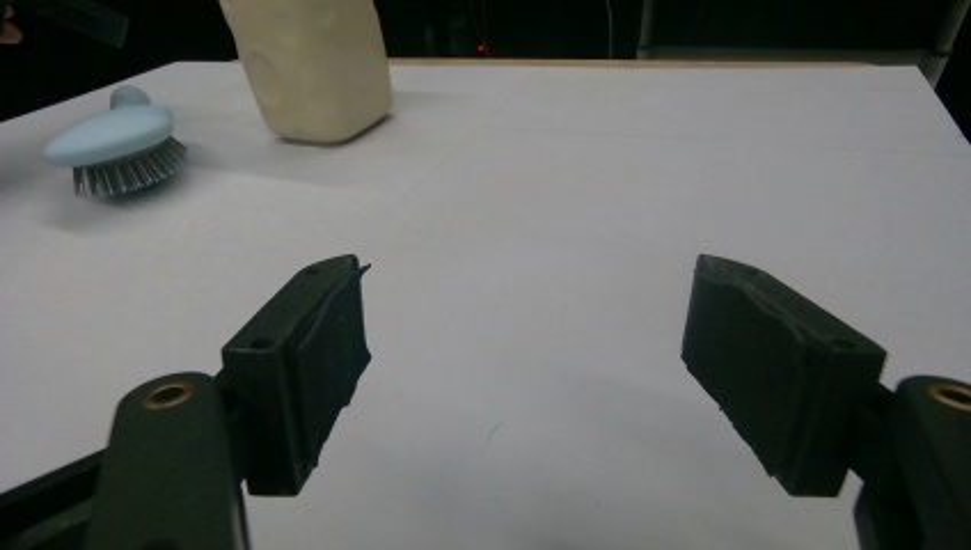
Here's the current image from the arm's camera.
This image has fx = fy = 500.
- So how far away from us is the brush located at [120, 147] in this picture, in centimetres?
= 28.7
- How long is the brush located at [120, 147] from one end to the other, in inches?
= 2.8
